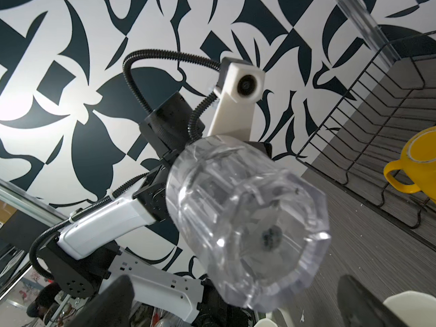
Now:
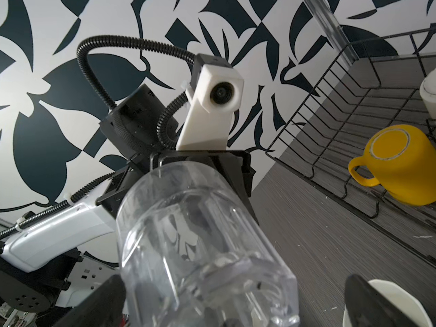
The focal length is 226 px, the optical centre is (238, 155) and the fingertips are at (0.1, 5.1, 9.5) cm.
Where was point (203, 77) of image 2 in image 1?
[230, 73]
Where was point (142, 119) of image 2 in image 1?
[174, 121]
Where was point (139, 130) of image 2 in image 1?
[172, 130]
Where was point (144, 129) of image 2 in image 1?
[176, 129]
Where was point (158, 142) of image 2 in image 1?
[189, 139]
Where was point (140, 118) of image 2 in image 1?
[172, 120]
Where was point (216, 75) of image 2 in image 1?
[241, 69]
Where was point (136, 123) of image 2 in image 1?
[169, 125]
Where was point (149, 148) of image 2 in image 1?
[181, 144]
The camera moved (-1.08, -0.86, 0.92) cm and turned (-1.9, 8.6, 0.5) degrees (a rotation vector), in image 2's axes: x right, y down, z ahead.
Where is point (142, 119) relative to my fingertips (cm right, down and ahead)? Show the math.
In image 1: (174, 121)
Lens distortion: small
With the camera's turn undone = (174, 121) rotated by (1.9, -8.6, -0.5) degrees = (135, 112)
Shift in x = 135 - 142 = -7 px, too small to triangulate
Depth ≈ 24.1 cm
Right of the camera ≈ -10.2 cm
Down from the camera ≈ -3.6 cm
From the fingertips = (right, down, depth) - fingertips = (-10.2, -3.6, 24.1) - (0.1, 5.1, 9.5) = (-10.3, -8.7, 14.6) cm
If I closed now, would that point be between the fingertips? no
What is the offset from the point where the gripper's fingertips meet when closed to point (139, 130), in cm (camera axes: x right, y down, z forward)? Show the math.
In image 1: (172, 130)
Lens distortion: small
With the camera's turn undone = (172, 130) rotated by (1.9, -8.6, -0.5) degrees = (133, 121)
Shift in y = 121 - 130 = -9 px, too small to triangulate
Depth ≈ 24.3 cm
Right of the camera ≈ -10.6 cm
Down from the camera ≈ -2.5 cm
From the fingertips = (right, down, depth) - fingertips = (-10.6, -2.5, 24.3) - (0.1, 5.1, 9.5) = (-10.7, -7.6, 14.8) cm
If I closed now, would that point be between the fingertips? no
